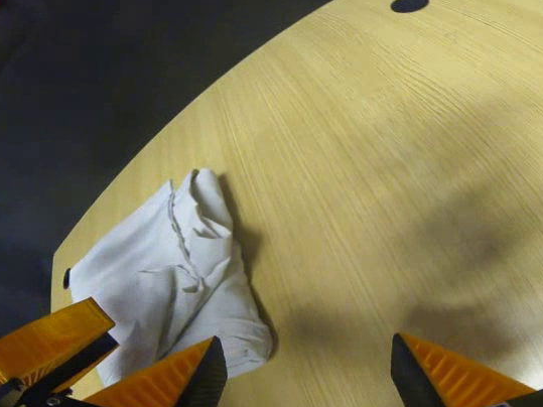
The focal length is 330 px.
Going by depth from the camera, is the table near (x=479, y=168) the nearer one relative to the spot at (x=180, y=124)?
yes
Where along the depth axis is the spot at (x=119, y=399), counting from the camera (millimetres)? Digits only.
87
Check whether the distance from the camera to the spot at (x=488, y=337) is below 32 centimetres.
yes
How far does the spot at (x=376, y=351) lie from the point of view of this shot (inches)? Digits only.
7.7
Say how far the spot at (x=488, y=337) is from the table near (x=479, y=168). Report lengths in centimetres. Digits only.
13.7
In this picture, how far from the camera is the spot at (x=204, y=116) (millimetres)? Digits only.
488
